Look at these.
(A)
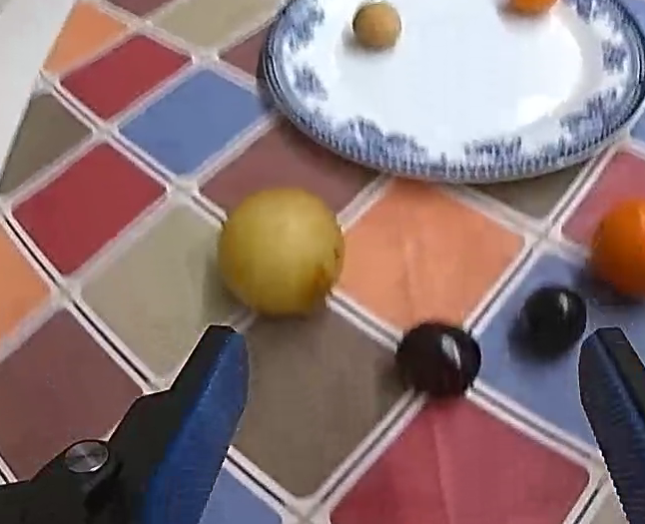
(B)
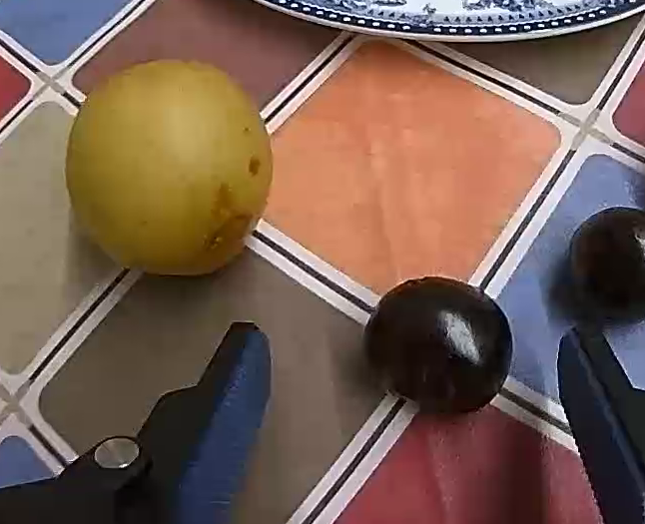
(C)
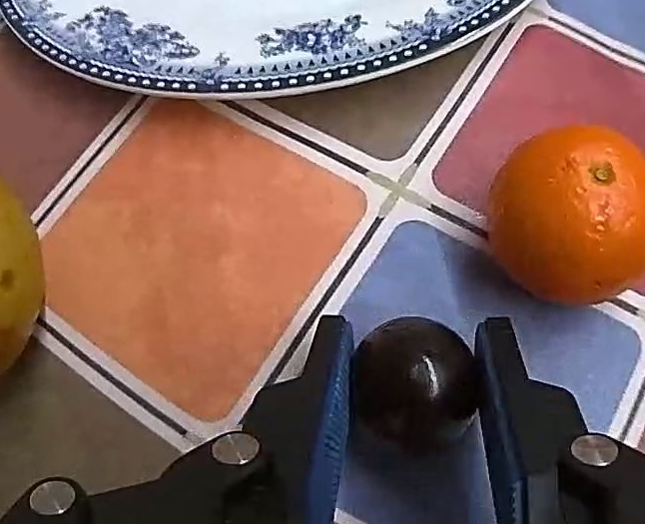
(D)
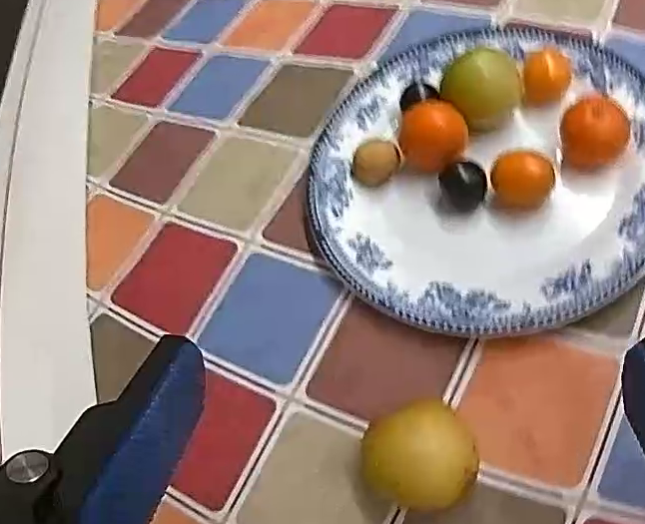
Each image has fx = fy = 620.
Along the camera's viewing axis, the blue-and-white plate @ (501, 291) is 292mm out.
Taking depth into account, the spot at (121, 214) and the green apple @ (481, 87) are 258mm apart.
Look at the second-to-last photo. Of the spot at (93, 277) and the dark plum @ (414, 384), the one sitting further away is the spot at (93, 277).
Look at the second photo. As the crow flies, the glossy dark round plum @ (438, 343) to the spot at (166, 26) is 141mm.
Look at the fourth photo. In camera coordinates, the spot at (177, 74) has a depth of 486mm.
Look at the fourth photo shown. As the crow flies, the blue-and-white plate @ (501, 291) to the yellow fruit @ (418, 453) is 99mm.
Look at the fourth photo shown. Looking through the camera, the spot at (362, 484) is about 276mm away.
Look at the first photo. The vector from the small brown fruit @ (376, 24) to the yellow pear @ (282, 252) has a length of 169mm.
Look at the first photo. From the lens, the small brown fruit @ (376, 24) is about 320mm away.
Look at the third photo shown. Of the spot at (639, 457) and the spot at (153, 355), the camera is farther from the spot at (153, 355).
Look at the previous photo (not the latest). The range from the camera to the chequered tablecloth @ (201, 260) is 146mm.
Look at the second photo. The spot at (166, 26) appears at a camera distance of 191mm.
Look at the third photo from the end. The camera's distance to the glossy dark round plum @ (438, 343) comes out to 116mm.
